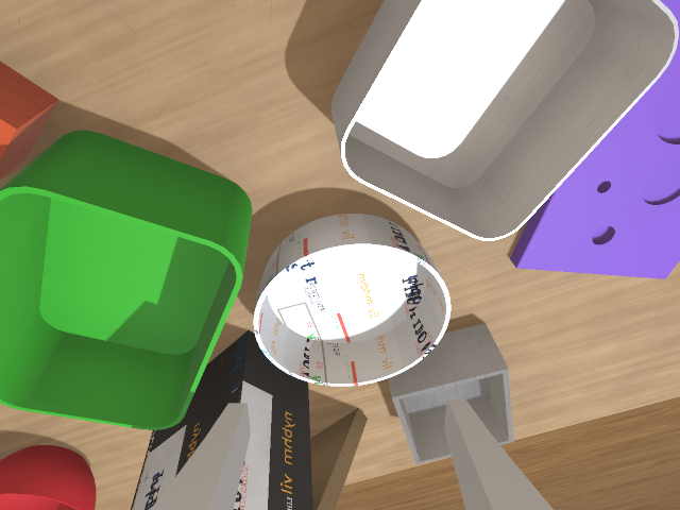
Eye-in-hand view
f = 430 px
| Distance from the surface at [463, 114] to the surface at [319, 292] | 15 centimeters |
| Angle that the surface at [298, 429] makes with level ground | 90° |
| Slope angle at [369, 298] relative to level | 0° |
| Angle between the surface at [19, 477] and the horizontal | 83° |
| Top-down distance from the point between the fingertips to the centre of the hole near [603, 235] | 21 centimeters |
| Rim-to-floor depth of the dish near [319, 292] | 4 centimeters |
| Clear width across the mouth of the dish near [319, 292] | 12 centimeters |
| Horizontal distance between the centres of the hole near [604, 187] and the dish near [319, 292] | 18 centimeters |
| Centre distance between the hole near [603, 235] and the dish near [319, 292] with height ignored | 18 centimeters |
